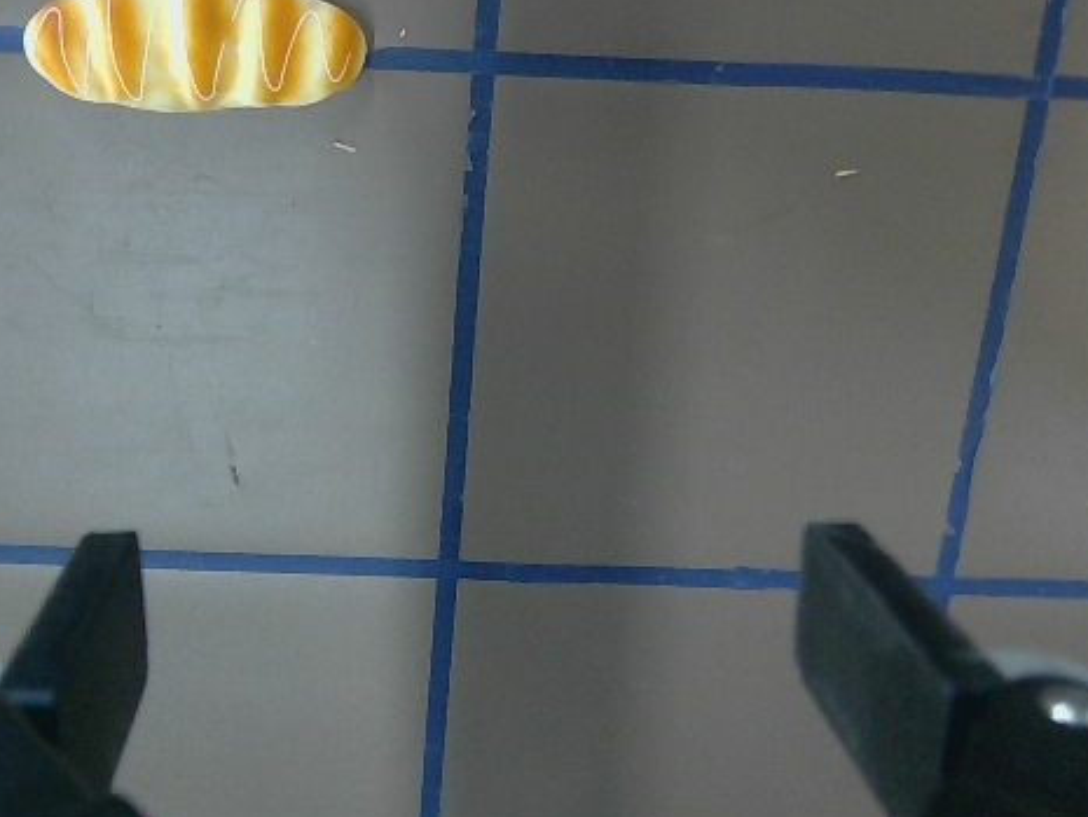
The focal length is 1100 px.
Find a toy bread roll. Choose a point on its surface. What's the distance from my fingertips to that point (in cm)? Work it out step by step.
Where the fingertips would meet: pixel (472, 550), depth ≈ 15.9 cm
Toy bread roll: pixel (195, 33), depth ≈ 42.0 cm
Ahead = object depth − fingertip depth = 42.0 − 15.9 = 26.1 cm
Right of the fingertips ≈ -8.7 cm
Down from the fingertips ≈ -13.5 cm
Distance = √(ahead² + right² + down²) = √(26.1² + (-8.7)² + (-13.5)²) = 30.6 cm
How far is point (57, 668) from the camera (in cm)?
10.9
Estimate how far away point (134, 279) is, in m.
0.480
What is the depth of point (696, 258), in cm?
47.9
